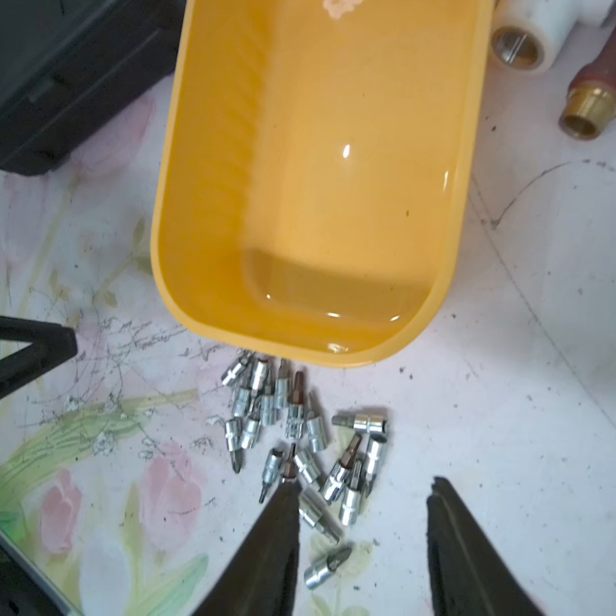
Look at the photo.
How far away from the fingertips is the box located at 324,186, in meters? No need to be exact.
0.18 m
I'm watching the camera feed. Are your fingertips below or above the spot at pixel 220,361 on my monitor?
below
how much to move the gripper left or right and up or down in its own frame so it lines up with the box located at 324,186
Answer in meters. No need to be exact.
left by 0.02 m; up by 0.05 m
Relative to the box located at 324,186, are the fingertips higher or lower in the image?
lower
